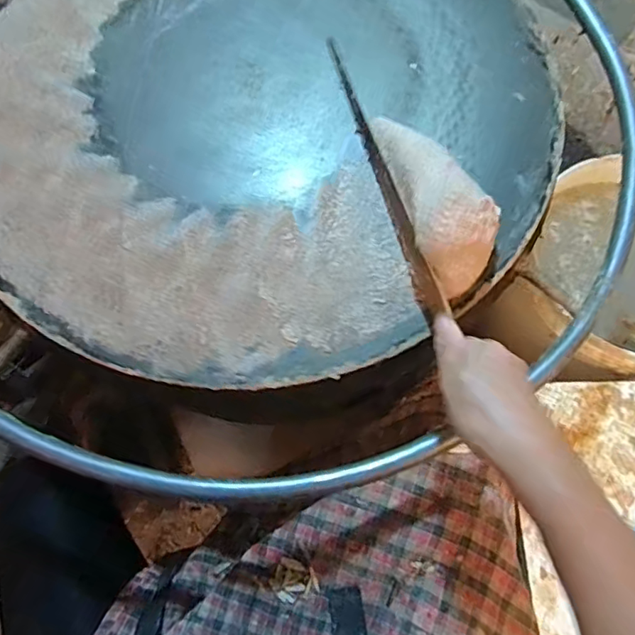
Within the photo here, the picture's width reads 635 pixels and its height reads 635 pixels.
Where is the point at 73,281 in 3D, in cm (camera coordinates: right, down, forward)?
(-22.6, -3.4, 48.5)

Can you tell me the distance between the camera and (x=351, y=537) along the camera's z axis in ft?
1.714

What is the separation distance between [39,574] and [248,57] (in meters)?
0.640

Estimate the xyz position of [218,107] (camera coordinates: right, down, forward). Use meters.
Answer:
(-0.104, -0.219, 0.549)

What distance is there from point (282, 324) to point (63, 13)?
0.453 meters

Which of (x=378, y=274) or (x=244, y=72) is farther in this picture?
(x=244, y=72)

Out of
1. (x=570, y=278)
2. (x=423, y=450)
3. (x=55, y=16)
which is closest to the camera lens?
(x=423, y=450)

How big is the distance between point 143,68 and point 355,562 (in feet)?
1.784

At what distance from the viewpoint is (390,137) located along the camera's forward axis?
0.502 metres

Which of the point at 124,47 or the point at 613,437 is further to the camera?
the point at 613,437

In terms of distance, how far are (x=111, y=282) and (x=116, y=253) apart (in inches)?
1.13

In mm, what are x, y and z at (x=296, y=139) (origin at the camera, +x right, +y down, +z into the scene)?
(-23, -181, 540)

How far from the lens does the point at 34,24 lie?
587 mm

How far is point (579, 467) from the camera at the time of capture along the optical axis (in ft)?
1.119

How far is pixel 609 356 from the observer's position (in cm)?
68.2

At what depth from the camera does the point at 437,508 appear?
1.714ft

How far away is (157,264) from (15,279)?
129 mm

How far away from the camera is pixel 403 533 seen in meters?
0.512

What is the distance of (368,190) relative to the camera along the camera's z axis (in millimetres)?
520

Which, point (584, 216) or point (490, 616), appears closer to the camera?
point (490, 616)

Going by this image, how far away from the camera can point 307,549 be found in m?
0.524

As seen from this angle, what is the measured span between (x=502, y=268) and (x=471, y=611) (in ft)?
0.996

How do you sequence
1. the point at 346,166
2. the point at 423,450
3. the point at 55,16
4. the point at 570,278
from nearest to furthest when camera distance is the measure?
the point at 423,450 → the point at 346,166 → the point at 55,16 → the point at 570,278
